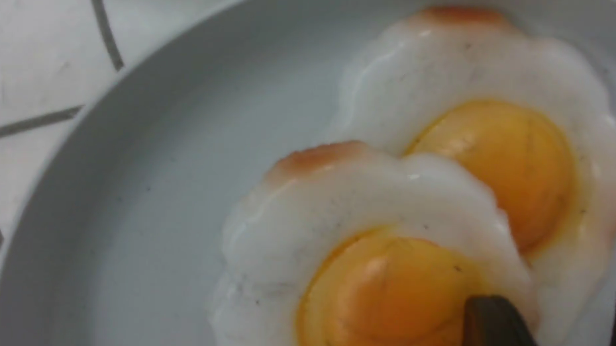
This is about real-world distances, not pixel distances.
**Distance of pixel 55,117 relative to pixel 138,238?**
Roughly 1.3 in

**In this picture, how far from the camera is pixel 570,207?**
Roughly 5.3 in

**Quick one: depth of pixel 81,126?**
Roughly 4.9 in

**Would you say pixel 55,117 is behind pixel 486,321, depth-wise, from the camera's view?**
Yes

**Quick one: depth of pixel 138,238?**
Roughly 5.6 in

**Determine the distance from pixel 81,126 to pixel 570,207.**
Roughly 4.2 in

**distance from camera to pixel 60,55?**
Roughly 5.4 in

**the depth at pixel 509,35?**
Roughly 5.1 in

